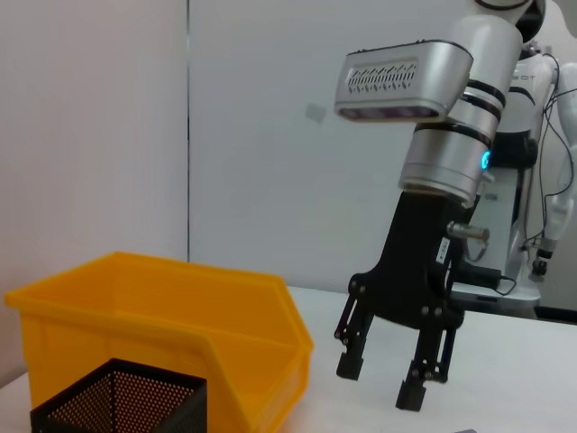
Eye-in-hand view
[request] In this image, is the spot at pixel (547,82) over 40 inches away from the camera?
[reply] Yes.
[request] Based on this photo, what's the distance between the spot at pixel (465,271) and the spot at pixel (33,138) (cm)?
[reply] Straight line: 220.3 centimetres.
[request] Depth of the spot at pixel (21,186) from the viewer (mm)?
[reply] Close to 537 millimetres.
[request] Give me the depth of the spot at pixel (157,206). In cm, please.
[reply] The camera is 78.0 centimetres from the spot at pixel (157,206).
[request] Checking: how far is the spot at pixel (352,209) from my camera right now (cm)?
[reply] Estimated at 80.2 centimetres.
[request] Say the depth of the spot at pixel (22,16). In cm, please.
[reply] That's 51.4 centimetres.
